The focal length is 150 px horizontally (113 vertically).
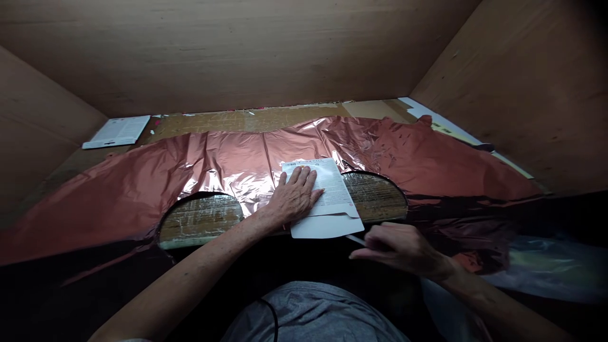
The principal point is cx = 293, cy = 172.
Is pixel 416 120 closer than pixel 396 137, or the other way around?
pixel 396 137

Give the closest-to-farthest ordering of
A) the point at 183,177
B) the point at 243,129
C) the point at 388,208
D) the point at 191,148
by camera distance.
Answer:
the point at 388,208 → the point at 183,177 → the point at 191,148 → the point at 243,129

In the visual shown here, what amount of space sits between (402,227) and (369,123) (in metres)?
0.418

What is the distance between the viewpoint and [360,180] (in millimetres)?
358

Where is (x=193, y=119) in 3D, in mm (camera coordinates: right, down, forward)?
(-360, -250, 538)

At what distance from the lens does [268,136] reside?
0.462 metres

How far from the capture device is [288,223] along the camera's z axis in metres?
0.288

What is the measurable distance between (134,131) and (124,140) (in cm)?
5.4

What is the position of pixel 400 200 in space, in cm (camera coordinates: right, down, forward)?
(23.4, 8.2, 32.8)

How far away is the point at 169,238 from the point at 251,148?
12.41 inches

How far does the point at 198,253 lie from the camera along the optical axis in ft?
0.696

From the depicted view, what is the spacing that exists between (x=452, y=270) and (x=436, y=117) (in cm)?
59.7

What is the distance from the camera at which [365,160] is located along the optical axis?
39.1 centimetres

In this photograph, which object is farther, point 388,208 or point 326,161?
point 326,161

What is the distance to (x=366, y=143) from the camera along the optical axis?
1.431ft

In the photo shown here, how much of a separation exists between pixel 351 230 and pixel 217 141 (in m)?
0.457

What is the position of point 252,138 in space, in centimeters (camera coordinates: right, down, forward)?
(-12.6, -13.8, 45.8)

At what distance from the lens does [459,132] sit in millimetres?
460

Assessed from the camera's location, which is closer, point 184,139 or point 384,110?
point 184,139

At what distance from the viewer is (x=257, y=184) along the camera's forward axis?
0.350m

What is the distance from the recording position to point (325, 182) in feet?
1.130

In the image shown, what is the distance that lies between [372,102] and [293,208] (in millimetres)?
653

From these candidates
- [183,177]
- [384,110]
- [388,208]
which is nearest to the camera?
[388,208]
